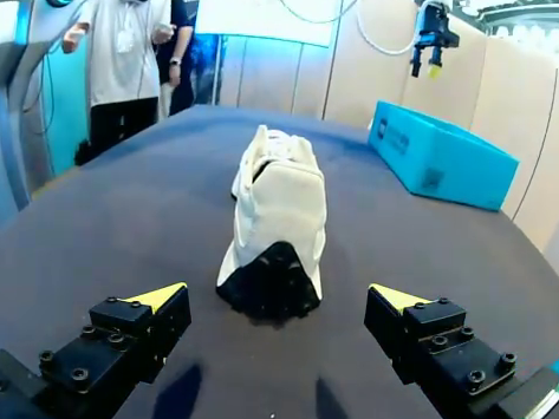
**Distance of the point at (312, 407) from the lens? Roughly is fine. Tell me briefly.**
Close to 13 cm.

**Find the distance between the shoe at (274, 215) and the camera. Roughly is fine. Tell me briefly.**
Somewhere near 15 cm.

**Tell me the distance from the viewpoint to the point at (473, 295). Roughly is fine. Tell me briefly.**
Depth: 22 cm.

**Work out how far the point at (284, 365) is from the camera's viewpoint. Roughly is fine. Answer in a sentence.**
It's roughly 16 cm from the lens.

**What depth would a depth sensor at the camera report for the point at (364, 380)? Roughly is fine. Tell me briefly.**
15 cm, roughly.

